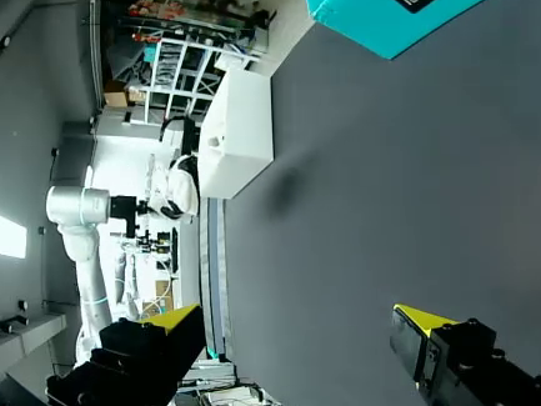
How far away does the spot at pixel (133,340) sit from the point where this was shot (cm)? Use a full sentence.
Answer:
Measured from the camera, the spot at pixel (133,340) is 6.7 cm away.
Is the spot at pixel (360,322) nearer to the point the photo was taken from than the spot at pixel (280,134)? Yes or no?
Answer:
Yes
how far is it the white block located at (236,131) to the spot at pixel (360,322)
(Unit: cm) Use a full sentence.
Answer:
The white block located at (236,131) and the spot at pixel (360,322) sit about 53.4 cm from each other.
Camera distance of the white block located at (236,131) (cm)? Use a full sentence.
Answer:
Looking through the camera, the white block located at (236,131) is about 66.8 cm away.
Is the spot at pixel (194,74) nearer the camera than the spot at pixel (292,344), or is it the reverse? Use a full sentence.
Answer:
Checking the spot at pixel (194,74) against the spot at pixel (292,344), the one with less depth is the spot at pixel (292,344).
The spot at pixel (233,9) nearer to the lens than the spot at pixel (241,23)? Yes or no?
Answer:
No
